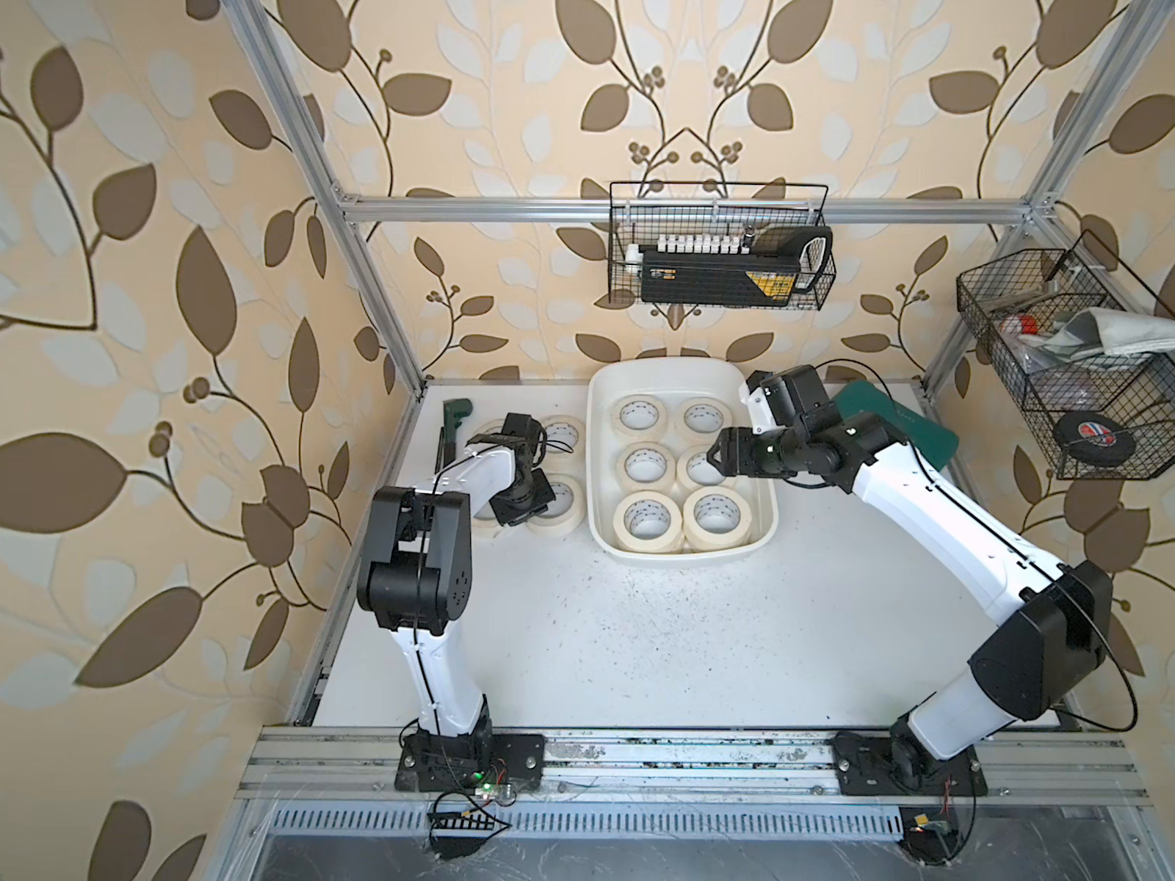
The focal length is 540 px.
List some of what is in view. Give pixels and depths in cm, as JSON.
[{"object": "black yellow box", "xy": [769, 270], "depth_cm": 84.5}]
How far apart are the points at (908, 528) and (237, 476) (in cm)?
83.9
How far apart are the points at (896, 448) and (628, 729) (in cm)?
55.6
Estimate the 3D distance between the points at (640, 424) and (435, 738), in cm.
67.3
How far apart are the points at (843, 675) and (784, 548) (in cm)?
22.4
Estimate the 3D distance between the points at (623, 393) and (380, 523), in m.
0.71
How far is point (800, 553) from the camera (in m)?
0.97
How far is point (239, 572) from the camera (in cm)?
74.1
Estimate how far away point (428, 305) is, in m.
1.11
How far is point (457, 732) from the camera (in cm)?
63.9
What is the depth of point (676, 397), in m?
1.18
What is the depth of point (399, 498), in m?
0.54
